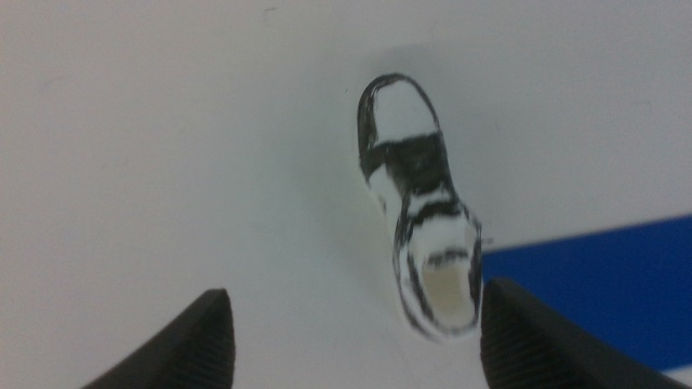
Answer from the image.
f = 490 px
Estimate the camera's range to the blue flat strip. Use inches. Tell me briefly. Approximately 12.9 inches.
